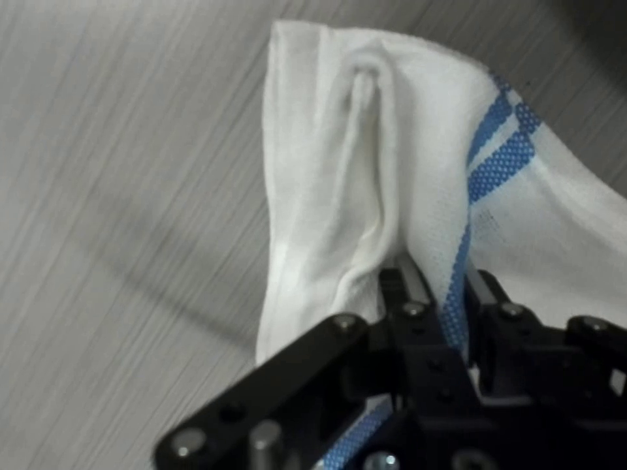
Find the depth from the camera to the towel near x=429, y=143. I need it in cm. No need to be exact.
14 cm
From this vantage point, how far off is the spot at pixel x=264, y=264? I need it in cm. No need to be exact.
18 cm
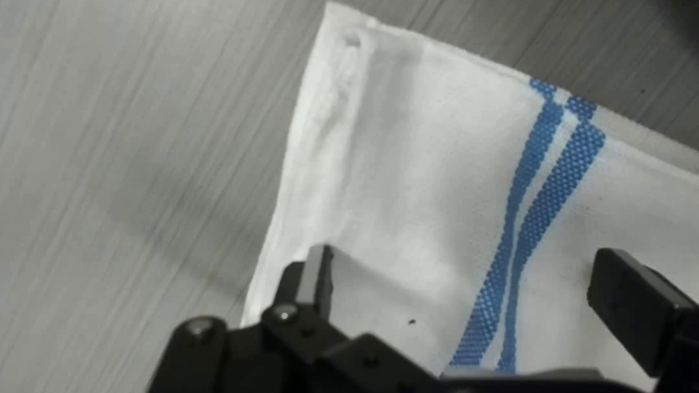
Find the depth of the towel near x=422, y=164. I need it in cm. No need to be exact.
16 cm
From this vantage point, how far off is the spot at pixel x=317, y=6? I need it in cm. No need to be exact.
15 cm
